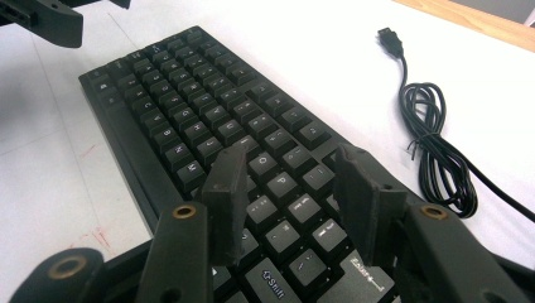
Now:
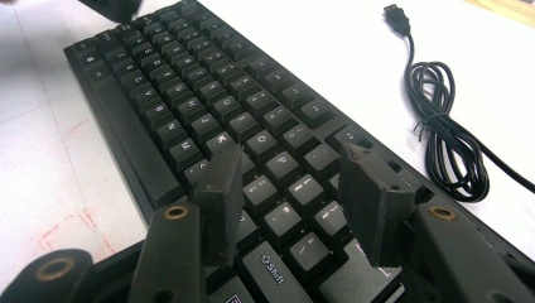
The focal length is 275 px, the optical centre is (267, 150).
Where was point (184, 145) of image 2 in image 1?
[191, 167]
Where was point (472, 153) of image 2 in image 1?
[460, 170]
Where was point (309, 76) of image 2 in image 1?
[308, 98]
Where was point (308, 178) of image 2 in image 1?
[306, 197]
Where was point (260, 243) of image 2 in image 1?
[262, 259]
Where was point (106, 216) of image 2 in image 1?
[118, 235]
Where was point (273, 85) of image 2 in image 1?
[273, 108]
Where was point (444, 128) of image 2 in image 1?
[436, 147]
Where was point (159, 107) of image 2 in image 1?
[167, 131]
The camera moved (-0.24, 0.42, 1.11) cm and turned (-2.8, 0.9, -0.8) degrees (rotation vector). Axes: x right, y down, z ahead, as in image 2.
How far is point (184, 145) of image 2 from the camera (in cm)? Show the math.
Match in image 1: (191, 167)
Lens distortion: small
With the camera's turn undone = (191, 167) rotated by (2.8, -0.9, 0.8) degrees = (186, 152)
Shift in y = 152 - 145 = 7 px, too small to triangulate
Depth by eye ≈ 15.9 cm
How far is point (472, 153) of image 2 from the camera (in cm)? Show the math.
Match in image 1: (460, 170)
Lens distortion: small
With the camera's turn undone = (460, 170) rotated by (2.8, -0.9, 0.8) degrees = (453, 159)
Shift in x = 453 - 472 = -19 px
Pixels from centre = 453 - 267 = 186 px
Depth = (focal length × move right - pixels from centre × move ahead) / shift = (275 × (-0.24) - 186 × 1.11) / (-19) = (-66 - 206.46) / (-19) = -272.46 / (-19) = 14.3 cm
